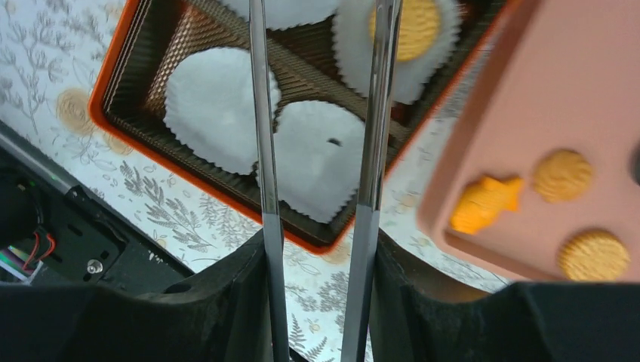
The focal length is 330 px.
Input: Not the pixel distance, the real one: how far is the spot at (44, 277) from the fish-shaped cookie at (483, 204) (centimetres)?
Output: 42.0 cm
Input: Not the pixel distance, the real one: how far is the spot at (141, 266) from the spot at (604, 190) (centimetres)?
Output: 41.5 cm
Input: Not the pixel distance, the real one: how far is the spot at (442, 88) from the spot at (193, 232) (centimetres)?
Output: 24.7 cm
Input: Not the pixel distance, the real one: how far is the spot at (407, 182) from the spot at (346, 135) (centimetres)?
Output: 6.8 cm
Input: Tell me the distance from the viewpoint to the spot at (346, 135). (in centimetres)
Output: 26.5 cm
